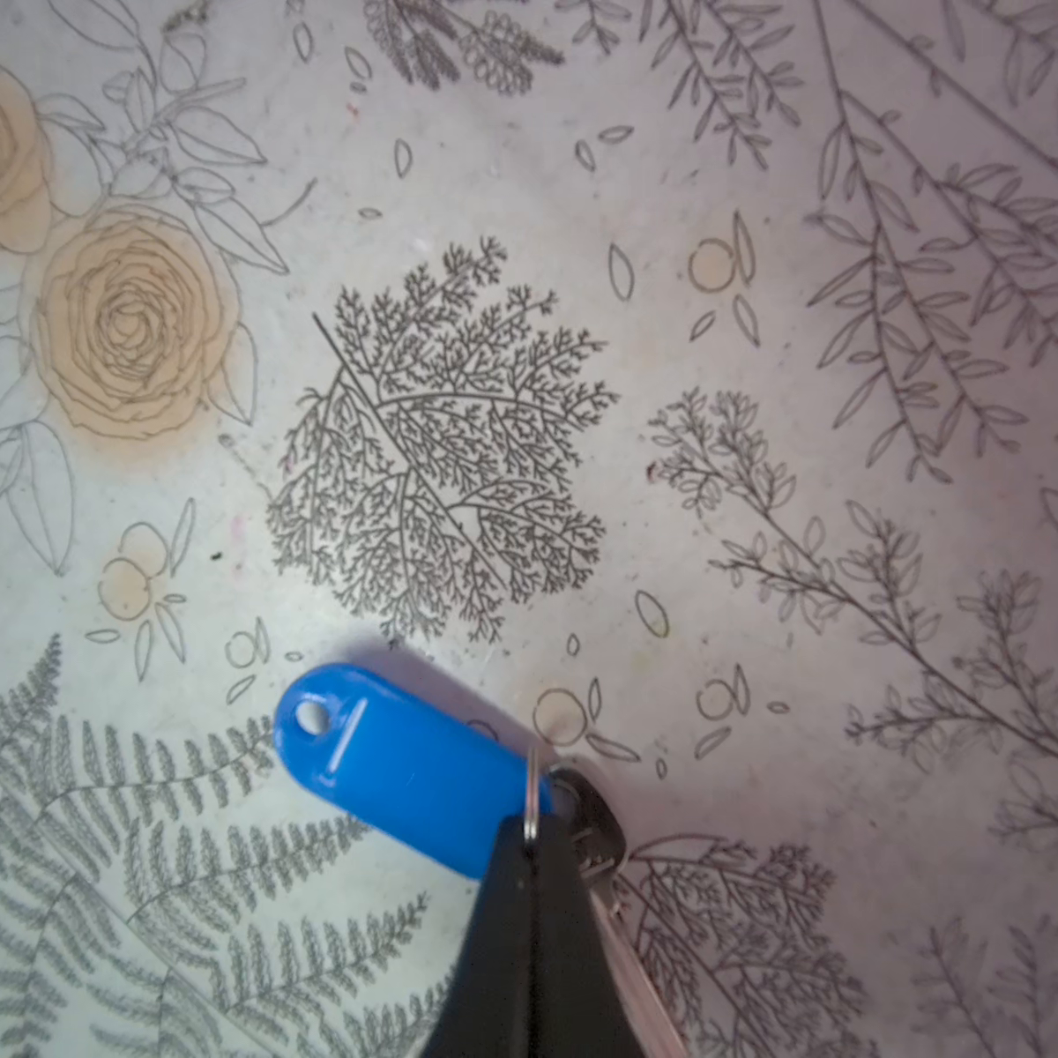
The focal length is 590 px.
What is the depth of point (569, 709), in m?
0.10
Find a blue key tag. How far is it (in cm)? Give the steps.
Location: (428, 780)
Opposite edges: (364, 822), (429, 705)
Size in pixels = √((429 - 364)² + (822 - 705)²) = 134 px
Real size ≈ 2.2 cm
Distance = focal length · real size / size in pixels = 590 · 2.2 / 134 = 9.7 cm
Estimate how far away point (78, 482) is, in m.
0.11
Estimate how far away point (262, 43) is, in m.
0.10
